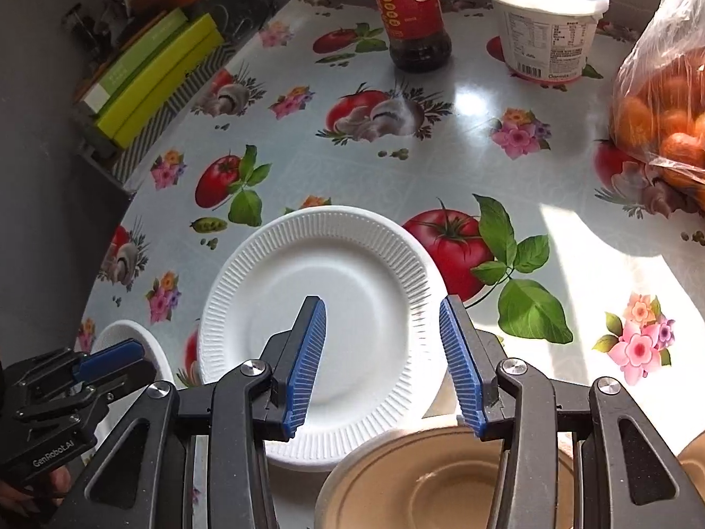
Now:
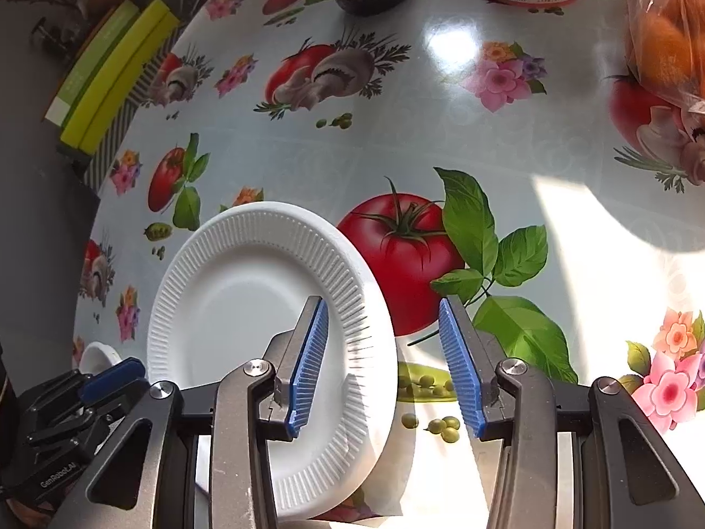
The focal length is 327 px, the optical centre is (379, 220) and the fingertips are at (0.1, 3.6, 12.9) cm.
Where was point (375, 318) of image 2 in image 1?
[434, 290]
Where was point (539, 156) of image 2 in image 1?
[544, 191]
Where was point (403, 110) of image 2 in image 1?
[449, 151]
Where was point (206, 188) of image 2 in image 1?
[267, 193]
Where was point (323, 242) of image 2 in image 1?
[393, 237]
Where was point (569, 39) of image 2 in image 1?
[569, 110]
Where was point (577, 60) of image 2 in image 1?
[573, 127]
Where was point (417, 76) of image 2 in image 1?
[458, 128]
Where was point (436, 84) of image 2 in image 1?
[473, 135]
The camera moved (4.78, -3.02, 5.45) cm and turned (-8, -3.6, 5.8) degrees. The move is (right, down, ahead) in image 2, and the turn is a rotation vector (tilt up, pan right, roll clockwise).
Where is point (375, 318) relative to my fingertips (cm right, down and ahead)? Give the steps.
In image 1: (434, 290)
Lens distortion: small
Corrected for the turn = (434, 290) rotated by (8, 3.6, -5.8) degrees = (459, 237)
Shift in x = 459 − 375 = 84 px
Pixels from centre = 459 − 379 = 80 px
Depth = (focal length × move right − pixels from centre × move ahead) ÷ shift = (327 × 4.78 − 80 × 5.45) ÷ 84 = (1563.06 − 436) ÷ 84 = 1127.06 ÷ 84 = 13.4 cm
Right of the camera = (x − centre x) × depth ÷ focal length = (375 − 379) × 13.4 ÷ 327 = -0.2 cm
Down from the camera = (y − centre y) × depth ÷ focal length = (318 − 220) × 13.4 ÷ 327 = 4.0 cm
Offset = (right, down, depth) − fingertips = (-0.2, 4.0, 13.4) − (0.1, 3.6, 12.9) = (-0.3, 0.4, 0.5) cm
Between the fingers? yes
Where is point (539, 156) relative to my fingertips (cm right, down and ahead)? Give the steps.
In image 1: (544, 191)
Lens distortion: large, but it has little effect on this depth
Corrected for the turn = (544, 191) rotated by (8, 3.6, -5.8) degrees = (569, 123)
Shift in y = 123 − 156 = -33 px
Pixels from centre = 123 − 220 = -97 px
Depth = (focal length × move down − pixels from centre × move ahead) ÷ shift = (327 × (-3.02) − (-97) × 5.45) ÷ (-33) = (-987.54 − (-528.65)) ÷ (-33) = -458.89 ÷ (-33) = 13.9 cm
Right of the camera ≈ 7.5 cm
Down from the camera ≈ -3.0 cm
Offset = (right, down, depth) − fingertips = (7.5, -3.0, 13.9) − (0.1, 3.6, 12.9) = (7.4, -6.6, 1.0) cm
Between the fingers? no
